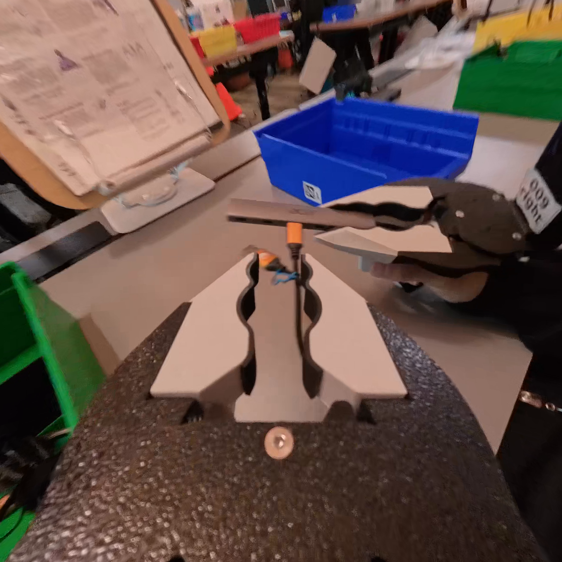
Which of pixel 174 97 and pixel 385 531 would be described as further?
pixel 174 97

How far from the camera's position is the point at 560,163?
0.145 m

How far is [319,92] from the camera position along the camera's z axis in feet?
9.820

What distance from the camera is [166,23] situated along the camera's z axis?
39.0 centimetres

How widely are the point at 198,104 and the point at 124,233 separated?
0.911 ft

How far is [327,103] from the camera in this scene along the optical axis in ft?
1.597

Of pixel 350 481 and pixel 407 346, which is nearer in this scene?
pixel 350 481

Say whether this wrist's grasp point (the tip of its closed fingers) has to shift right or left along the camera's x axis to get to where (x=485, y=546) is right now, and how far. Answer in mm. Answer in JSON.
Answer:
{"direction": "right", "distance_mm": 33}

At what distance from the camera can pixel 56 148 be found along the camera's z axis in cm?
32.5

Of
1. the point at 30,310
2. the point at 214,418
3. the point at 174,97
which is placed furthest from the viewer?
the point at 174,97

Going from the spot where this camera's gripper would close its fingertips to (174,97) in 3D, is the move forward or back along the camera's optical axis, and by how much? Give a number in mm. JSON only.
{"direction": "forward", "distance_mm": 252}

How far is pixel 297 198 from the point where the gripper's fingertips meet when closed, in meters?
0.337

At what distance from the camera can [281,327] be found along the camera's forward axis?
0.929 feet

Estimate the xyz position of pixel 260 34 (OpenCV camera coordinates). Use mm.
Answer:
(-147, -1808, 1731)

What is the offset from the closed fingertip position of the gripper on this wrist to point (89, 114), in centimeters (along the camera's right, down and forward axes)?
(-27.8, -22.7, 18.9)

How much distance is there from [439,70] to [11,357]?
1.394 meters

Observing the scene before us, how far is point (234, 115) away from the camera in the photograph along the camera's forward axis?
303.3 centimetres

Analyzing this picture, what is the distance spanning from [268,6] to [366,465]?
6.795 metres

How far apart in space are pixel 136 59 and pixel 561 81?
797 mm

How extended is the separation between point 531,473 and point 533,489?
1.4 centimetres

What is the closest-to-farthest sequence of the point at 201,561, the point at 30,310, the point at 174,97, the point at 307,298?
the point at 201,561 → the point at 307,298 → the point at 30,310 → the point at 174,97

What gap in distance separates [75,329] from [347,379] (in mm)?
362

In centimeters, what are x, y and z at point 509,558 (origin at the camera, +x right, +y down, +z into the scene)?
(3.6, 4.4, 3.7)

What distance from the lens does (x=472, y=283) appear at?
0.210 meters

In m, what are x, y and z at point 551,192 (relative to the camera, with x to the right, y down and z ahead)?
(0.180, -0.059, 0.157)

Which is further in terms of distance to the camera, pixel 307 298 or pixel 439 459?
pixel 307 298

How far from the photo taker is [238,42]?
5.756 ft
